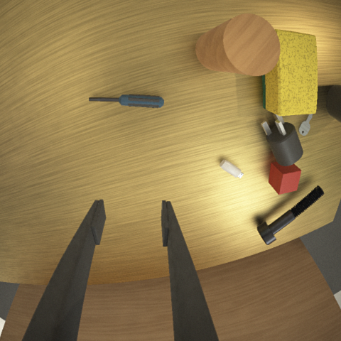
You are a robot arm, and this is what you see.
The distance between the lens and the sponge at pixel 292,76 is 0.17 meters.
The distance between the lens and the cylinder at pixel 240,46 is 0.11 meters.
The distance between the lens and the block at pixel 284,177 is 0.23 meters.
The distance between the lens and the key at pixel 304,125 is 0.23 meters.
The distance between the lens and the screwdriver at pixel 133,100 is 0.19 meters.
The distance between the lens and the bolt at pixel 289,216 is 0.28 meters.
